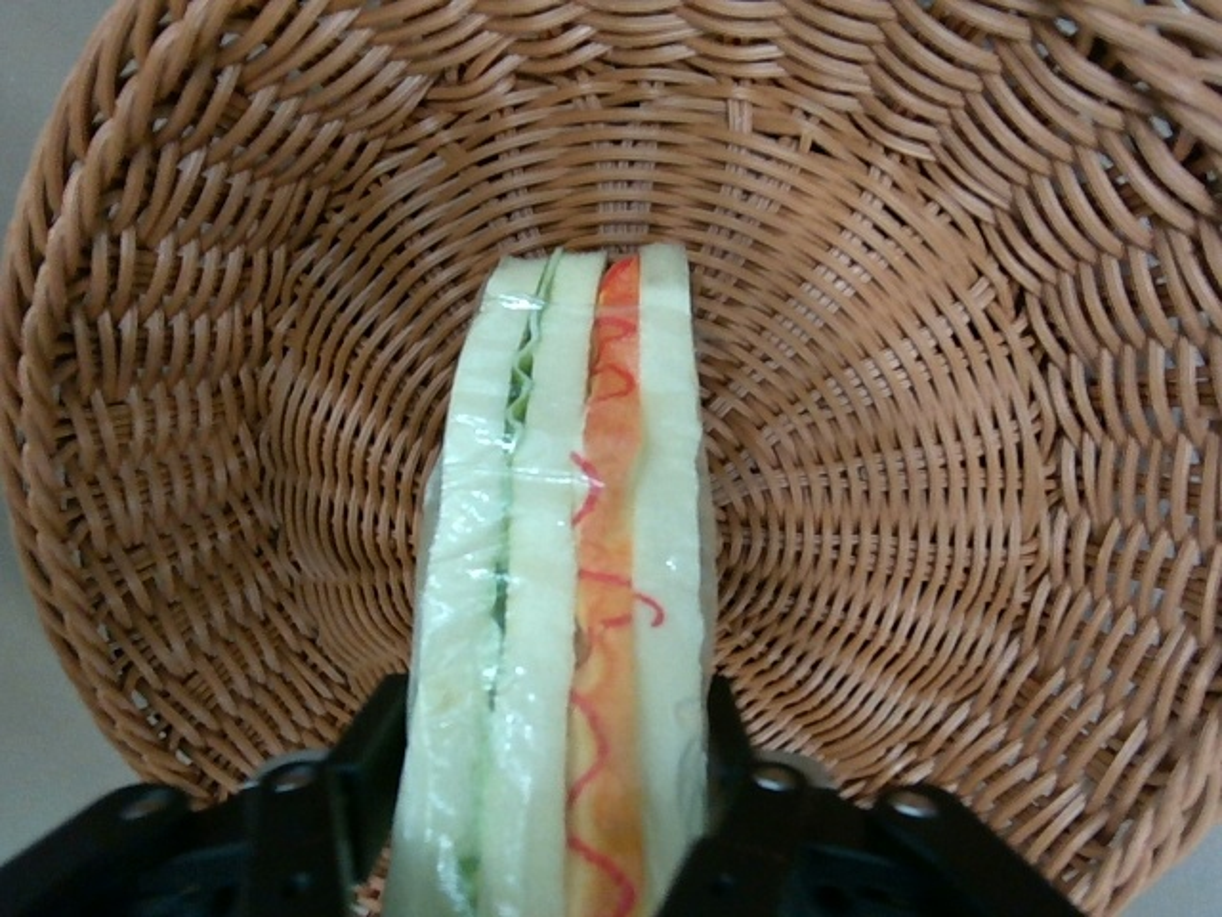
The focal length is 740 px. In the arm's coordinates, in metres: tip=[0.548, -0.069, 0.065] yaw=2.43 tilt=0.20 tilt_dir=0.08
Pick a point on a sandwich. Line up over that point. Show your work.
Sandwich: at (575, 633)
Going straight down, the gripper lands at: (598, 596)
Gap right in the picture ≈ 0.010 m (measured in the arm's xy plane; from this camera angle, the point appears left of the landing spot)
Gap up in the picture ≈ 0.036 m (measured in the arm's xy plane; from this camera angle, the point appears below the landing spot)
Picture right, in the arm's axes = (cos(yaw), sin(yaw)) = (cos(2.43), sin(2.43)) = (-0.757, 0.653)
Picture up, in the arm's axes = (-sin(yaw), cos(yaw)) = (-0.653, -0.757)
Move = gap right * picture right + gap up * picture up = 0.010 * (-0.757, 0.653) + 0.036 * (-0.653, -0.757) = (-0.031, -0.021) m
Target = tip + move = (0.548, -0.069) + (-0.031, -0.021) = (0.517, -0.090) m
Distance to move = sqrt((-0.031)^2 + (-0.021)^2) = 0.037 m
Lined up already (within 0.02 m)? 0.037 >= 0.02, so no
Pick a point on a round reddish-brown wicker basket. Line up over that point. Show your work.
Round reddish-brown wicker basket: at (917, 383)
Going straight down, the gripper lands at: (598, 596)
Gap right in the picture ≈ 0.081 m
Gap up in the picture ≈ 0.063 m
Picture right, in the arm's axes = (cos(yaw), sin(yaw)) = (cos(2.43), sin(2.43)) = (-0.757, 0.653)
Picture up, in the arm's axes = (-sin(yaw), cos(yaw)) = (-0.653, -0.757)
Move = gap right * picture right + gap up * picture up = 0.081 * (-0.757, 0.653) + 0.063 * (-0.653, -0.757) = (-0.102, 0.005) m
Target = tip + move = (0.548, -0.069) + (-0.102, 0.005) = (0.446, -0.064) m
Distance to move = sqrt((-0.102)^2 + 0.005^2) = 0.102 m
Lined up already (within 0.02 m)? 0.102 >= 0.02, so no
